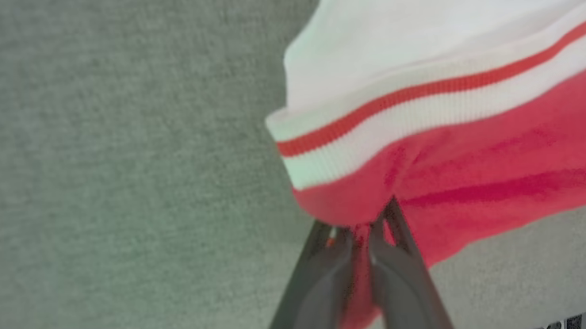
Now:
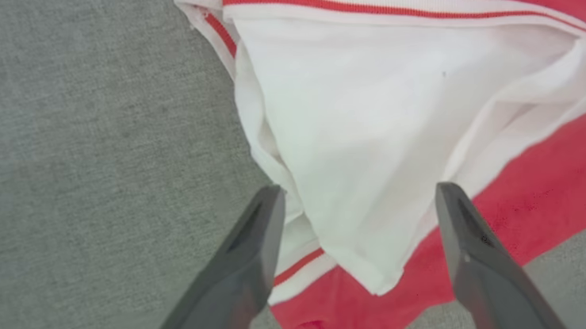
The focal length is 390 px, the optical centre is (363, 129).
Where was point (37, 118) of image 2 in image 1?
out of view
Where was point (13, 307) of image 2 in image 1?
out of view
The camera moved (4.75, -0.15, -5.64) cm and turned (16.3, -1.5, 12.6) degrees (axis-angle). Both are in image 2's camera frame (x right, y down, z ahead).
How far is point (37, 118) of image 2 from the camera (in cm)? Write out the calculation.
Match in image 1: out of view, so can't triangulate
Depth by eye ≈ 14.7 cm
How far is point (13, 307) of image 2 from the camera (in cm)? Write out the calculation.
Match in image 1: out of view, so can't triangulate
Depth by eye ≈ 14.6 cm
